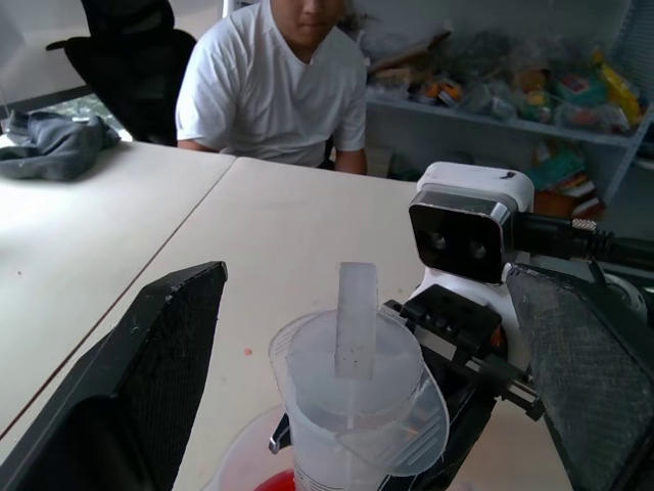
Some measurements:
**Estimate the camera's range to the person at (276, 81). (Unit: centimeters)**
91.6 centimeters

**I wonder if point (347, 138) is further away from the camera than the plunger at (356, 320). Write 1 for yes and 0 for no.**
1

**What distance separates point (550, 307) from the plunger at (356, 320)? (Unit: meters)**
0.045 meters

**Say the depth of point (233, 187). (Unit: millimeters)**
594 millimeters

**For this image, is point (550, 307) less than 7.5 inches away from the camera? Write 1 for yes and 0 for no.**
1

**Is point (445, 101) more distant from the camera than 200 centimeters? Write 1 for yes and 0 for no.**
0

